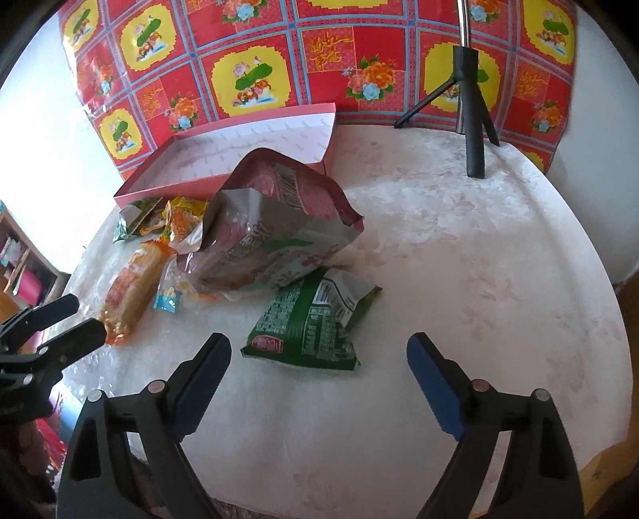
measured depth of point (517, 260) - 144 mm
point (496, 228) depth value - 165 mm
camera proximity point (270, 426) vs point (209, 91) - Point (270, 426)
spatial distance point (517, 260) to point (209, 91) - 423 mm
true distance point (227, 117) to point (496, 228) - 376 mm
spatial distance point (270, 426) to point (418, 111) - 361 mm
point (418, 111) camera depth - 258 mm
